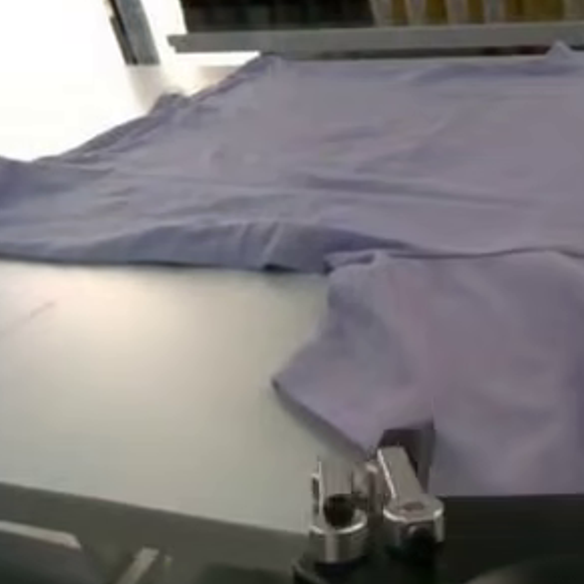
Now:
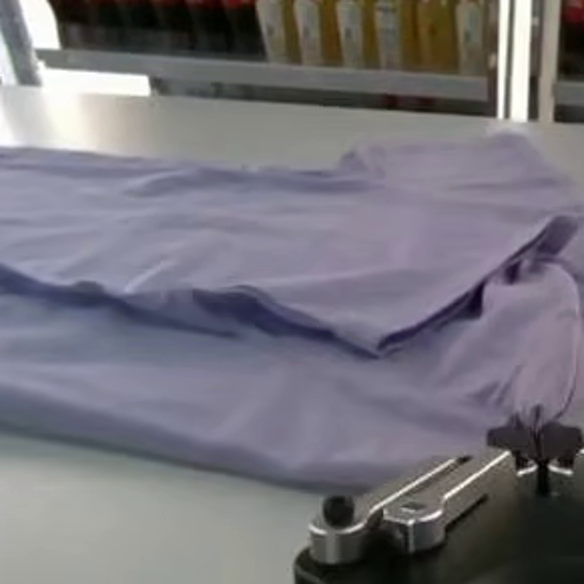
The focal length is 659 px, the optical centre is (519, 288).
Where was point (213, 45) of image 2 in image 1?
[324, 15]
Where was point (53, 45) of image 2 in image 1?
[180, 30]
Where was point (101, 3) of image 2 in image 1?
out of view
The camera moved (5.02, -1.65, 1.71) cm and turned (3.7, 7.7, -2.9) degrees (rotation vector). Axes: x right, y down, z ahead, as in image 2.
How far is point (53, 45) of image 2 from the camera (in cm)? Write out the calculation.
Match in image 1: (180, 30)
Lens distortion: too large to triangulate
Depth by eye ≈ 124.2 cm
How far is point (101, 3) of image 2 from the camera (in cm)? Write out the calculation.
Match in image 1: out of view, so can't triangulate
Depth by eye ≈ 118.3 cm
